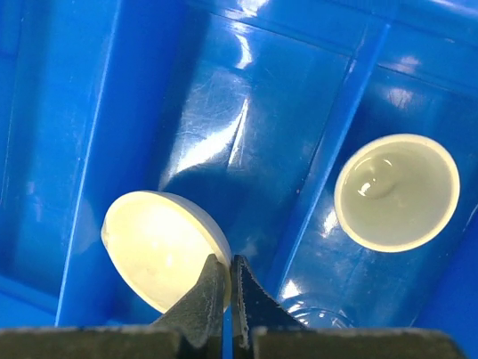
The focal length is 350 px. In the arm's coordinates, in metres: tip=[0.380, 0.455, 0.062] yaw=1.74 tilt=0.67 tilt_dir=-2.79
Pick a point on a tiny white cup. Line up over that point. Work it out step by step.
Tiny white cup: pixel (397, 187)
Going straight down, the gripper lands at: (239, 238)
Offset right in the picture ≈ 0.073 m
Offset up in the picture ≈ 0.030 m
Picture right, in the arm's axes = (cos(yaw), sin(yaw)) = (cos(1.74), sin(1.74)) = (-0.168, 0.986)
Picture up, in the arm's axes = (-sin(yaw), cos(yaw)) = (-0.986, -0.168)
Move = offset right * picture right + offset up * picture up = 0.073 * (-0.168, 0.986) + 0.030 * (-0.986, -0.168) = (-0.042, 0.067) m
Goal = tip + move = (0.380, 0.455) + (-0.042, 0.067) = (0.338, 0.522) m
Length of the move = sqrt((-0.042)^2 + 0.067^2) = 0.079 m
Lined up already (within 0.02 m)? 0.079 >= 0.02, so no
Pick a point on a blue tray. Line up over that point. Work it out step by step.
Blue tray: pixel (234, 106)
Going straight down, the gripper lands at: (239, 238)
Offset right in the picture ≈ -0.003 m
Offset up in the picture ≈ 0.067 m
Picture right, in the arm's axes = (cos(yaw), sin(yaw)) = (cos(1.74), sin(1.74)) = (-0.168, 0.986)
Picture up, in the arm's axes = (-sin(yaw), cos(yaw)) = (-0.986, -0.168)
Move = offset right * picture right + offset up * picture up = -0.003 * (-0.168, 0.986) + 0.067 * (-0.986, -0.168) = (-0.066, -0.014) m
Goal = tip + move = (0.380, 0.455) + (-0.066, -0.014) = (0.314, 0.441) m
Length of the move = sqrt((-0.066)^2 + (-0.014)^2) = 0.067 m
Lined up already (within 0.02 m)? 0.067 >= 0.02, so no
